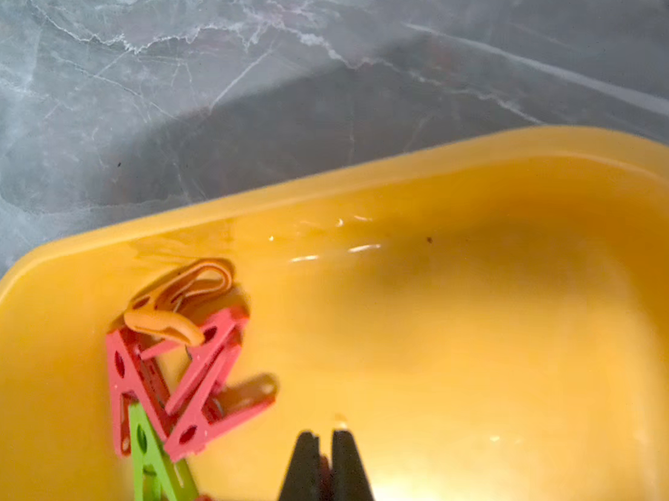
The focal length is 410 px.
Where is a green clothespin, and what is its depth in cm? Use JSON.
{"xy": [160, 477], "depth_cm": 18.4}
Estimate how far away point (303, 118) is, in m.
0.183
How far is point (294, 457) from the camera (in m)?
0.085
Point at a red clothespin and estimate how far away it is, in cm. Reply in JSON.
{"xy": [225, 324], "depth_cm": 17.7}
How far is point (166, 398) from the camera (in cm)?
19.3
